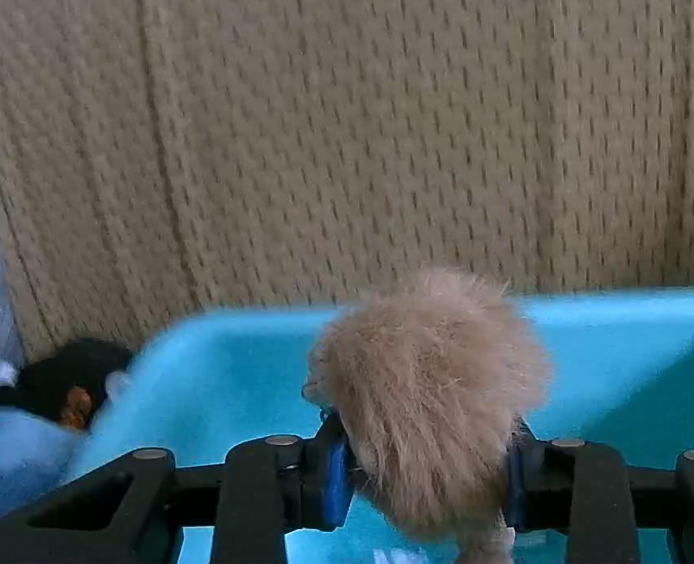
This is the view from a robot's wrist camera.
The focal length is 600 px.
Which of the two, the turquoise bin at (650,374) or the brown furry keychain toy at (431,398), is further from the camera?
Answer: the turquoise bin
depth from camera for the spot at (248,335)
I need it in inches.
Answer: 9.8 inches
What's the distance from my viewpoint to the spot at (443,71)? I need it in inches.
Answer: 13.1 inches
